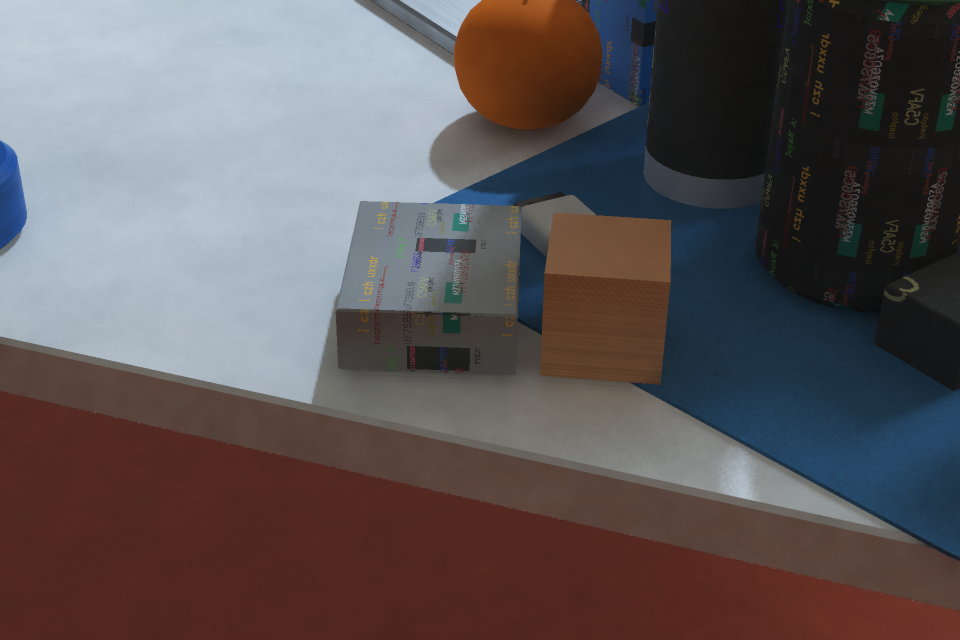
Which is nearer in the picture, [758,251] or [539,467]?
[539,467]

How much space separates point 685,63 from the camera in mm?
647

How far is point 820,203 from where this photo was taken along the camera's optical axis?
1.911ft

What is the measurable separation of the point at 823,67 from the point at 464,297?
16.0cm

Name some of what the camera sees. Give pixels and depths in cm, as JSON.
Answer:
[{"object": "cube", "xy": [606, 298], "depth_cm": 54.4}]

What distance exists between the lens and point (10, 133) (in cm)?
73.6

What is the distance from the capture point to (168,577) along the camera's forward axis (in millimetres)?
1377

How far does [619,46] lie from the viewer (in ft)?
2.523

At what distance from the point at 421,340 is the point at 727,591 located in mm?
886

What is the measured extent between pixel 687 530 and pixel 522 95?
266 mm

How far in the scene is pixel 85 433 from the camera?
155.6cm

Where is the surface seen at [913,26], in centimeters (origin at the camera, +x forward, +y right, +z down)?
(53.2, 15.6, -10.5)

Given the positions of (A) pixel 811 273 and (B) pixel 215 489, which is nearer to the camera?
(A) pixel 811 273

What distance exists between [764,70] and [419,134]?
18.3 centimetres

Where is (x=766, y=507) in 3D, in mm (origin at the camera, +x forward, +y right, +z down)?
(508, 98, 64)

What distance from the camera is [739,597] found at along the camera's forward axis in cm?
136.5

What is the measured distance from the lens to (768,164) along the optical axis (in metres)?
0.609

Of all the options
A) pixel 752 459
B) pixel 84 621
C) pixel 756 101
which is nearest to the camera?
pixel 752 459
